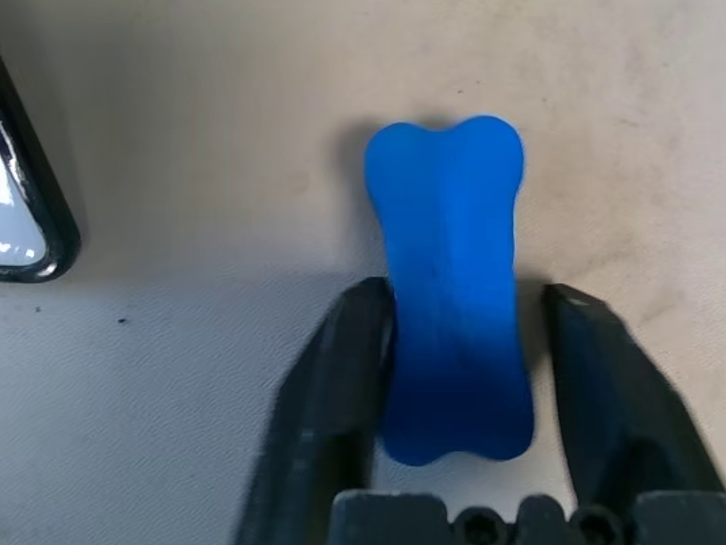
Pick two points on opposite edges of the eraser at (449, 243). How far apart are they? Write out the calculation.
Physical span ≈ 6.5 cm
Endpoints: (442, 129), (462, 451)
Span in the image = √((462 - 442)² + (451 - 129)²) = 323 px
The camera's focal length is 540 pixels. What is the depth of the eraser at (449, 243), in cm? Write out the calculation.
Distance = focal length · physical span / span in the image = 540 · 6.5 / 323 = 10.9 cm
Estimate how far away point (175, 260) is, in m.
0.129
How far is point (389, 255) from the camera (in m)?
0.107
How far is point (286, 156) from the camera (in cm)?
12.7
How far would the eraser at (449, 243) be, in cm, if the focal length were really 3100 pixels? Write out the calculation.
Distance = focal length · physical span / span in the image = 3100 · 6.5 / 323 = 62.4 cm
